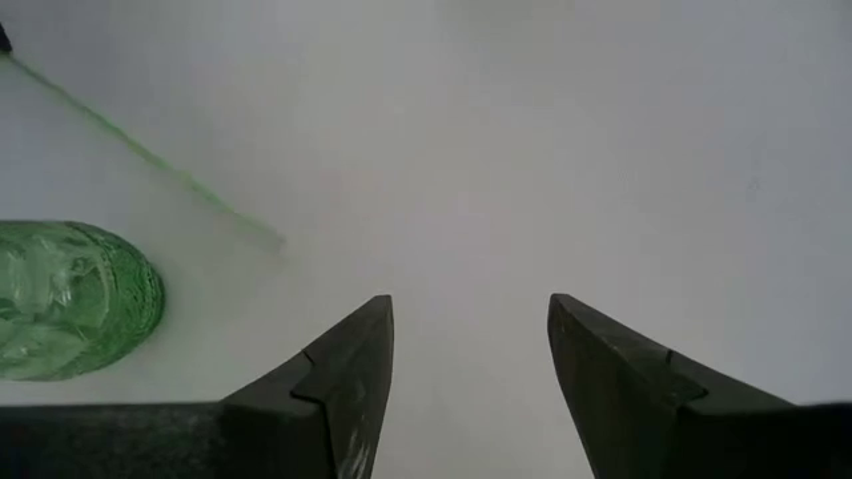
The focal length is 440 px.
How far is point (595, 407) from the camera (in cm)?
8.2
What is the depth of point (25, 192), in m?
0.260
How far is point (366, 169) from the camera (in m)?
0.267
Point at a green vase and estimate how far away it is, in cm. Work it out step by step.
Pixel: (81, 285)
Endpoints: (82, 224), (82, 373)
Size in pixels = 373 - 224 = 149 px
Real size ≈ 6.6 cm
Depth = focal length × real size / size in pixels = 440 × 6.6 / 149 = 19.5 cm
